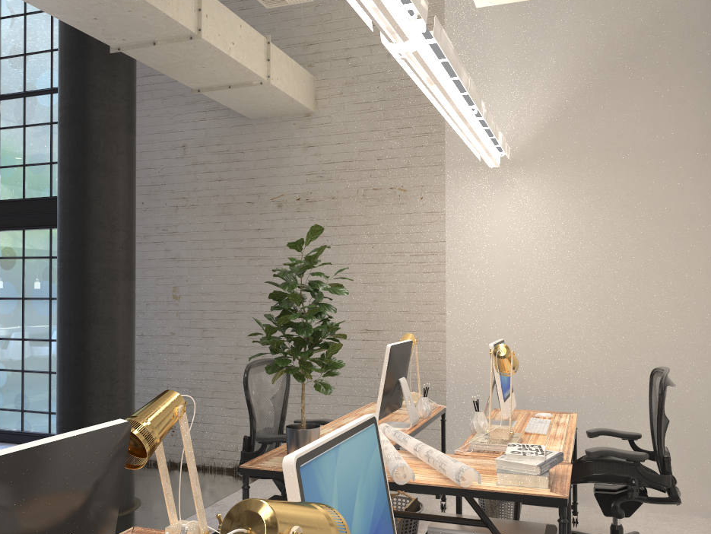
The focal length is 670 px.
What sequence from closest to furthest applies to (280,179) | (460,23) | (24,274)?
(460,23) → (280,179) → (24,274)

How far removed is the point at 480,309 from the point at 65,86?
3.35 m

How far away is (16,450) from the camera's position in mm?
1235

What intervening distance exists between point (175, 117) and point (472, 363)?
11.0 ft

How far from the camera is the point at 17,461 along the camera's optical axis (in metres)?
1.23

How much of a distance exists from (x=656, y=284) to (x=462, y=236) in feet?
4.55

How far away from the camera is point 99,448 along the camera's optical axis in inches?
56.6

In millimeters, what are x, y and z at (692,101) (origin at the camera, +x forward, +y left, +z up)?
(4645, -2293, 1125)

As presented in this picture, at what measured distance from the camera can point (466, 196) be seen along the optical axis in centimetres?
513

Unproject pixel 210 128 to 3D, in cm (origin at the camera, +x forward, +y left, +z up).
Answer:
(590, 127, 120)

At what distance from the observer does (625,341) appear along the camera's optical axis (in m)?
4.72

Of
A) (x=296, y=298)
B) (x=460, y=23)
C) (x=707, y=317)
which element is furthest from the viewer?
(x=460, y=23)

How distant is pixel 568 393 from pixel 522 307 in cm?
69

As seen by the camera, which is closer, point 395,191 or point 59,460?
point 59,460

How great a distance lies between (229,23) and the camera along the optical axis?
4.26 metres

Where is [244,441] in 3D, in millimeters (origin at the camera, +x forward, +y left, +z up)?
(3911, 649, -1021)

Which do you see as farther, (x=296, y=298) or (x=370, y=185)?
(x=370, y=185)

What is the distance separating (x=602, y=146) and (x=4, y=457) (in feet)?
14.8

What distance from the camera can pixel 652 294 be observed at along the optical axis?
15.3 feet

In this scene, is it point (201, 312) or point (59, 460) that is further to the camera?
point (201, 312)

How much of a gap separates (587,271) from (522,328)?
61cm

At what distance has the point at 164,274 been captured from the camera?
6.00 meters

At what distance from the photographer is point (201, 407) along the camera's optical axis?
5819 millimetres
